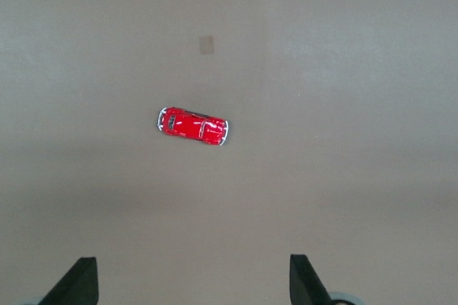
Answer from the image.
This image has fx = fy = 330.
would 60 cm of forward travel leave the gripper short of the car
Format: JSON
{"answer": false}
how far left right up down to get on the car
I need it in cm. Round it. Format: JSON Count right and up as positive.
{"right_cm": -5, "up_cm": 6}
